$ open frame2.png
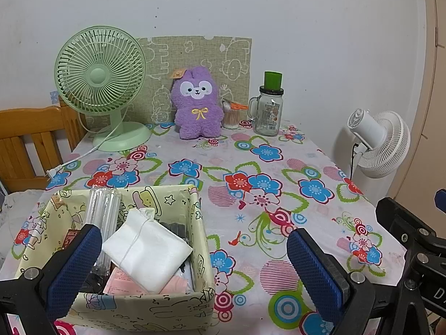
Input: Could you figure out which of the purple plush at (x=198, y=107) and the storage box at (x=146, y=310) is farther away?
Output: The purple plush
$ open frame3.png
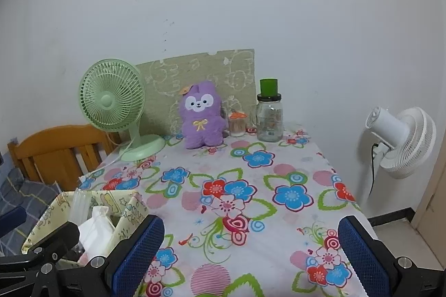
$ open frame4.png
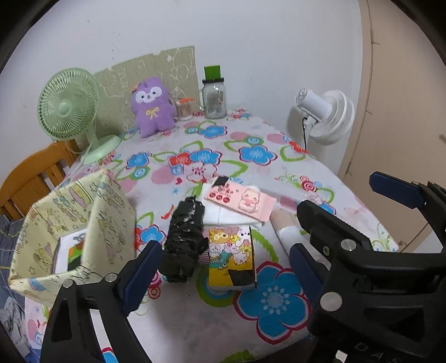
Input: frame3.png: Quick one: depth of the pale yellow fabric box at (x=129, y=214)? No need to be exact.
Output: 0.25 m
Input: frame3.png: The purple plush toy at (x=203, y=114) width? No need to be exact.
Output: 0.13 m
